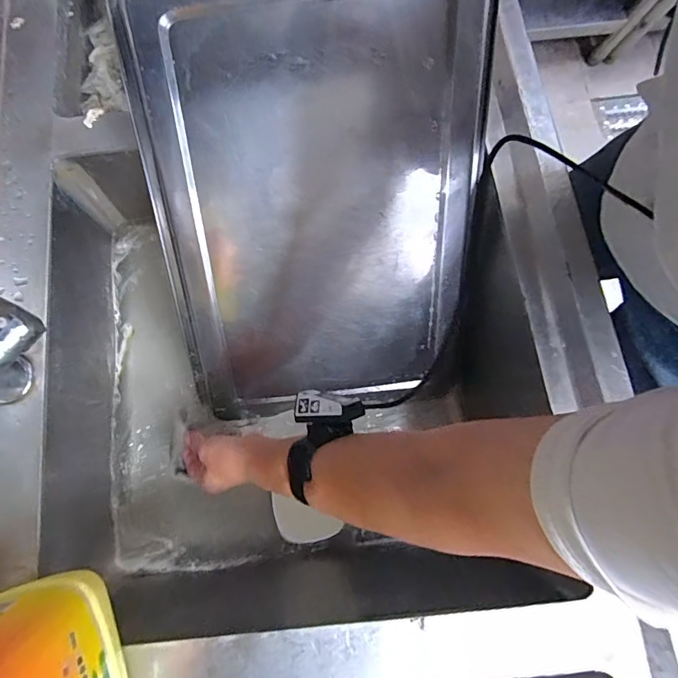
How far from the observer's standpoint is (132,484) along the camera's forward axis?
0.625m

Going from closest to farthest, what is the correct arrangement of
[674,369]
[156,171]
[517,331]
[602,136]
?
[156,171], [674,369], [517,331], [602,136]

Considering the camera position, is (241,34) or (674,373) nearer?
(241,34)

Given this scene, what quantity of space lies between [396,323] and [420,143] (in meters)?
0.225

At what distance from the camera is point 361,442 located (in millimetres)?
413

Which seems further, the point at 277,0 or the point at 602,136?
the point at 602,136

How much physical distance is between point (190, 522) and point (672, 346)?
622 mm

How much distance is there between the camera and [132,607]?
502mm

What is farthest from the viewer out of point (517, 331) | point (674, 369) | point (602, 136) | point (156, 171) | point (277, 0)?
point (602, 136)

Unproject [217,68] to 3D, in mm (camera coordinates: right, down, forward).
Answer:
(-121, -272, 400)

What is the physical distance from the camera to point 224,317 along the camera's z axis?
54.5cm

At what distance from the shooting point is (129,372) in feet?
2.131

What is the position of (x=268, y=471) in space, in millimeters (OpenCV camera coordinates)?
(-77, 133, 469)

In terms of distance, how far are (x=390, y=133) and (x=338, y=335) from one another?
0.254 m

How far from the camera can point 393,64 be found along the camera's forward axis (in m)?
0.424

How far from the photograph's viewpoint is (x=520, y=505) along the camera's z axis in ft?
1.007

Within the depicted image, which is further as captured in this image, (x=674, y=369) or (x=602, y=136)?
(x=602, y=136)

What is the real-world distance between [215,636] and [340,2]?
0.602 meters

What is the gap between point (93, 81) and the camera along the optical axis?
1.797 feet

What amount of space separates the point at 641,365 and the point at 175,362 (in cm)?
60.5

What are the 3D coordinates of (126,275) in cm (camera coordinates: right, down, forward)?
(-34.2, -10.2, 65.5)

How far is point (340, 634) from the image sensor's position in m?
0.440

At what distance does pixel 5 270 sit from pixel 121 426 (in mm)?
278
